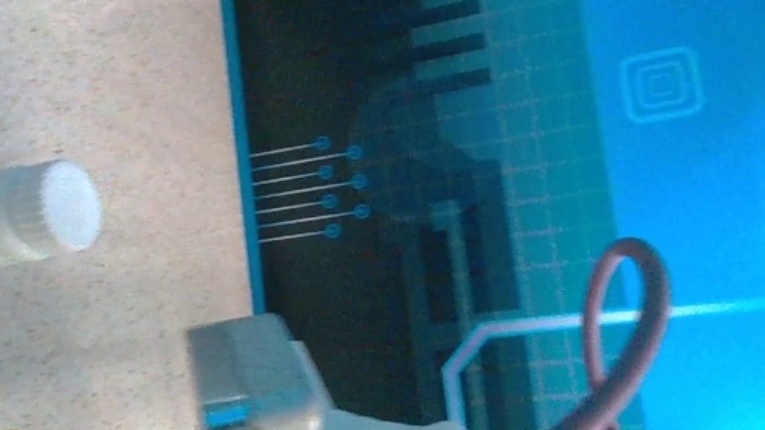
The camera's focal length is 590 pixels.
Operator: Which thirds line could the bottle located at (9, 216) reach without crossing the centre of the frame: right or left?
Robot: Left
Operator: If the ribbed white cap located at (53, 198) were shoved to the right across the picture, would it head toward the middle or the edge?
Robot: The middle
